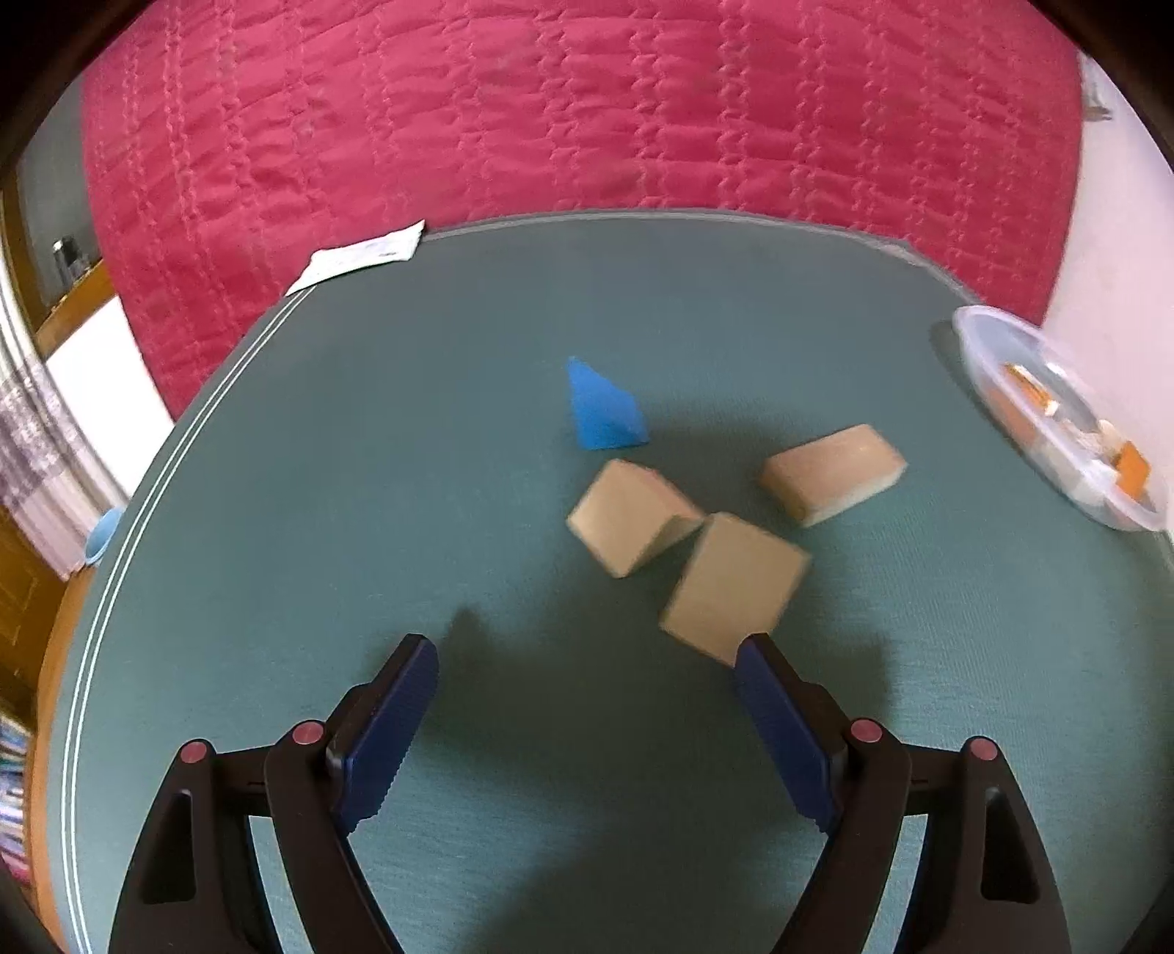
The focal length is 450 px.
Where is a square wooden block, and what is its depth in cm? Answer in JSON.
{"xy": [734, 580], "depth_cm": 12.4}
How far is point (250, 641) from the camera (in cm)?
12.8
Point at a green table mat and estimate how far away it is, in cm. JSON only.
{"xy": [367, 514], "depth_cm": 16.4}
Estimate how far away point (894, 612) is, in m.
0.127
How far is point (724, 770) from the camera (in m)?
0.103
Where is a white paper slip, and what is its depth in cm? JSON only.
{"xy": [360, 257], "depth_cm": 37.5}
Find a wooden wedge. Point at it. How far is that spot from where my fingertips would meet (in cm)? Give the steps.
Where the fingertips would meet: at (589, 633), depth ≈ 13.1 cm
Wooden wedge: at (632, 514), depth ≈ 14.2 cm
Forward = object depth − fingertip depth = 14.2 − 13.1 = 1.1 cm
Right of the fingertips ≈ 1.3 cm
Down from the fingertips ≈ -3.5 cm
Total distance = √(forward² + right² + down²) = √(1.1² + 1.3² + (-3.5)²) = 3.9 cm
